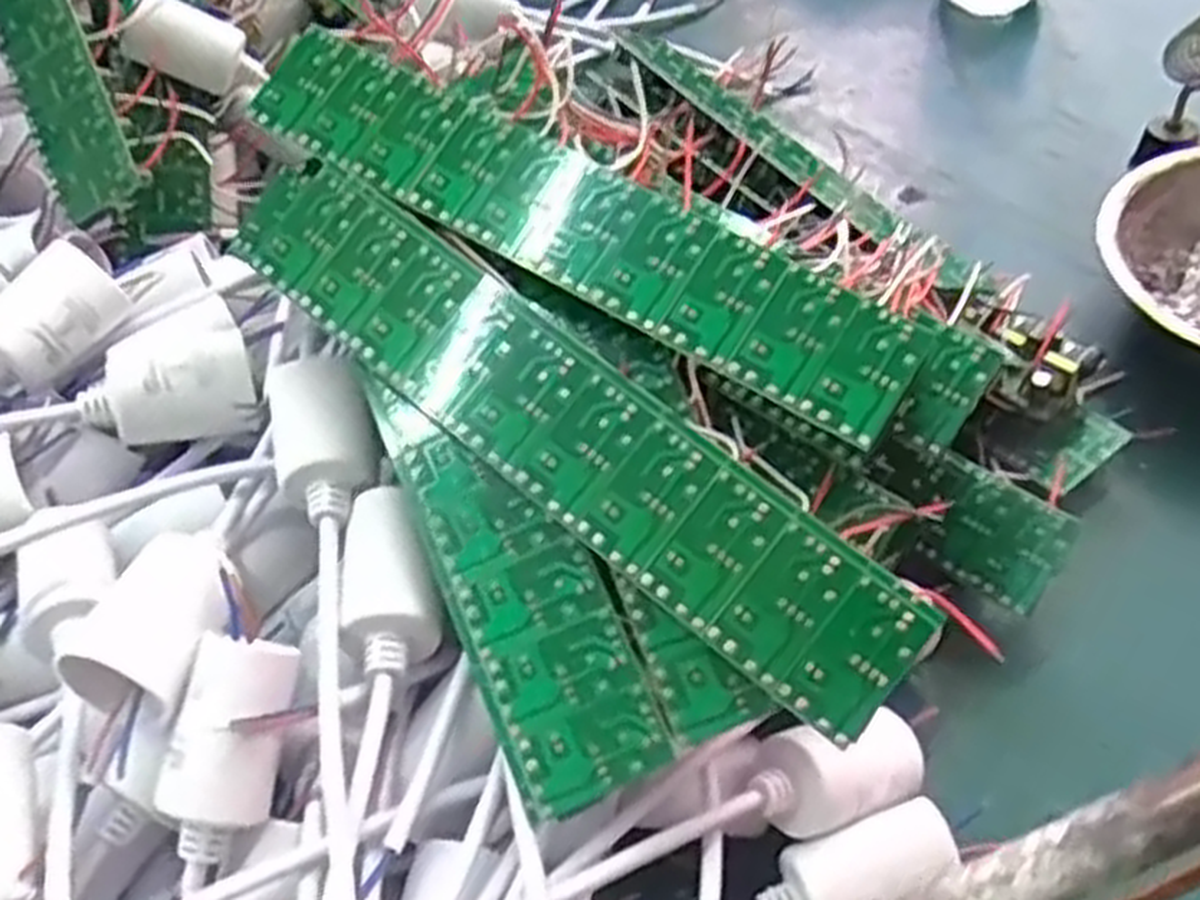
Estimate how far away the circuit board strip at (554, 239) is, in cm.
29.8
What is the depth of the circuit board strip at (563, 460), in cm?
28.0
